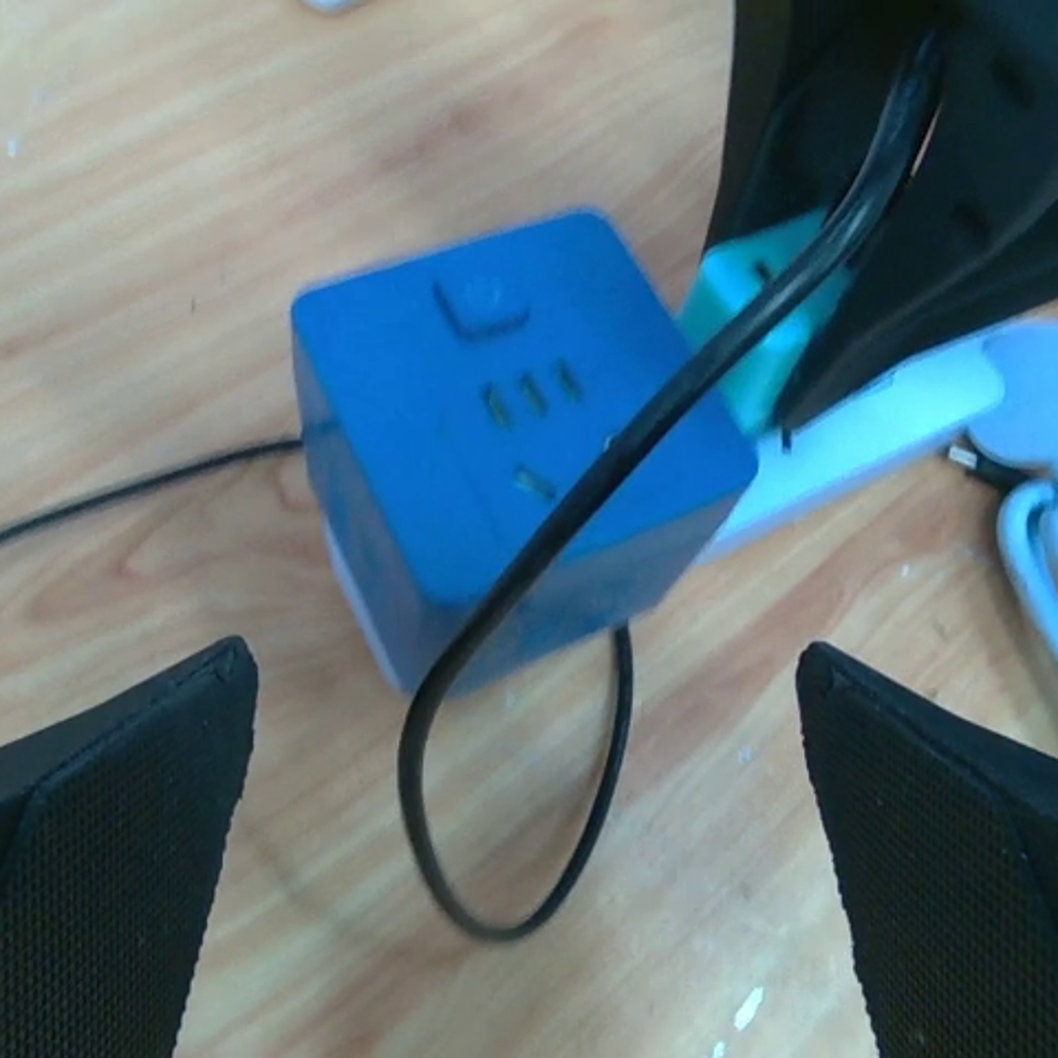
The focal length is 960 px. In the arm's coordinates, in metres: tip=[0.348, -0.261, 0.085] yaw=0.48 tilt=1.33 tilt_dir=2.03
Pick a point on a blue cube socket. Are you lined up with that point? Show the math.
Blue cube socket: at (486, 351)
Spot straight below the gripper: (485, 761)
Gap right in the image: about -0.009 m
Gap up in the image: about 0.043 m
Image right, in the arm's axes = (cos(yaw), sin(yaw)) = (cos(0.48), sin(0.48)) = (0.887, 0.462)
Image up, in the arm's axes = (-sin(yaw), cos(yaw)) = (-0.462, 0.887)
Move = gap right * image right + gap up * image up = -0.009 * (0.887, 0.462) + 0.043 * (-0.462, 0.887) = (-0.028, 0.034) m
Goal = tip + move = (0.348, -0.261) + (-0.028, 0.034) = (0.320, -0.227) m
Distance to move = sqrt((-0.028)^2 + 0.034^2) = 0.044 m
Lined up (within 0.02 m)? 0.044 >= 0.02, so no
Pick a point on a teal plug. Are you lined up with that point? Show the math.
Teal plug: at (746, 254)
Spot straight below the gripper: (485, 761)
Gap right in the image: about 0.041 m
Gap up in the image: about 0.083 m
Image right, in the arm's axes = (cos(yaw), sin(yaw)) = (cos(0.48), sin(0.48)) = (0.887, 0.462)
Image up, in the arm's axes = (-sin(yaw), cos(yaw)) = (-0.462, 0.887)
Move = gap right * image right + gap up * image up = 0.041 * (0.887, 0.462) + 0.083 * (-0.462, 0.887) = (-0.002, 0.093) m
Goal = tip + move = (0.348, -0.261) + (-0.002, 0.093) = (0.346, -0.168) m
Distance to move = sqrt((-0.002)^2 + 0.093^2) = 0.093 m
Lined up (within 0.02 m)? 0.093 >= 0.02, so no
